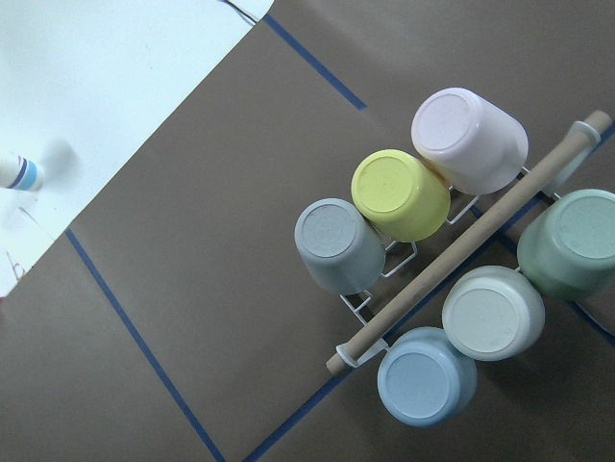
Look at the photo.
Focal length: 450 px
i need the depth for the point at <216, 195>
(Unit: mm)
569
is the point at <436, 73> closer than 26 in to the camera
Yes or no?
Yes.
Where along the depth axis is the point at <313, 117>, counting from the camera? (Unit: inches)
21.3
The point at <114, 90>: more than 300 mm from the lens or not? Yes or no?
Yes.
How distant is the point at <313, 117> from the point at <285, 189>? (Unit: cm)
9.3
